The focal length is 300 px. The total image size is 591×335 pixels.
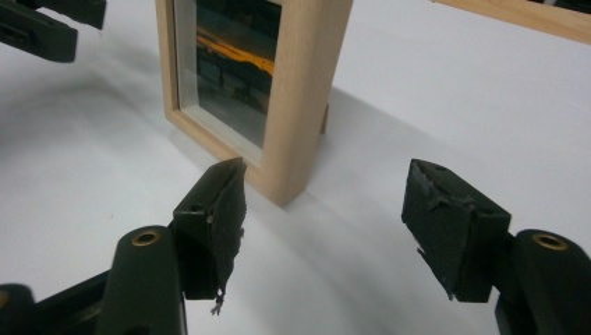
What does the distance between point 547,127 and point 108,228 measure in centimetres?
30.4

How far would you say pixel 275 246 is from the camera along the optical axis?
17.6 cm

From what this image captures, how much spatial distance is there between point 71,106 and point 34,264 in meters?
0.148

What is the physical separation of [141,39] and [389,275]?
0.334 m

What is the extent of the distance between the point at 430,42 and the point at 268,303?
0.866 feet

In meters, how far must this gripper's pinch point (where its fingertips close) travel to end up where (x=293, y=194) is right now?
0.075

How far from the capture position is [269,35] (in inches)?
5.93

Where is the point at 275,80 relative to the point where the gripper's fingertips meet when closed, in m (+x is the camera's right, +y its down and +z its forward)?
(-0.018, -0.047, 0.030)

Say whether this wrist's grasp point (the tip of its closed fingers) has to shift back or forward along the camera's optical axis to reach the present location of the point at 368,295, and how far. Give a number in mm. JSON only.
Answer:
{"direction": "forward", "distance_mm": 43}

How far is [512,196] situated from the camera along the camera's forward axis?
182 mm

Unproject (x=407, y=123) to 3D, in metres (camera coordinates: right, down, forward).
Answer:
(0.083, -0.032, 0.224)

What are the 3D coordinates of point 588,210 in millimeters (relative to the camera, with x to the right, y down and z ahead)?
(169, 25, 173)

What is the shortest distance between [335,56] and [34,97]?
29.6cm

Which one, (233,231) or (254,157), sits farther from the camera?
(254,157)

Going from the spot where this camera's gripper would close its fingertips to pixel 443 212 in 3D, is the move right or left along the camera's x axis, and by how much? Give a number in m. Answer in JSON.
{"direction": "right", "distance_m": 0.030}

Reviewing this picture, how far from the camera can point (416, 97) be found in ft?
0.785

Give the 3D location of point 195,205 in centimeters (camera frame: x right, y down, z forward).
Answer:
(-2.4, 0.9, 7.2)

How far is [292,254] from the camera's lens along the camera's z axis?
17.2 centimetres

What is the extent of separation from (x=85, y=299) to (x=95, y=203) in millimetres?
169

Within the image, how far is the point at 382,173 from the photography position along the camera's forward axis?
199mm

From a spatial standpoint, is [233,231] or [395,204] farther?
[395,204]

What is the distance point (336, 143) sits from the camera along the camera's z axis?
8.57 inches

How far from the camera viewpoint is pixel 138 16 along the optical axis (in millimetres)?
357

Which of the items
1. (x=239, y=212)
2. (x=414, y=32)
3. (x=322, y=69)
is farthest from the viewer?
(x=414, y=32)

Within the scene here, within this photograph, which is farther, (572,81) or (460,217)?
(572,81)

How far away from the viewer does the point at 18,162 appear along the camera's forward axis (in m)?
0.233

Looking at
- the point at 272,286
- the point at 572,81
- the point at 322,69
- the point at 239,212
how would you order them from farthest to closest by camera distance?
1. the point at 572,81
2. the point at 272,286
3. the point at 322,69
4. the point at 239,212
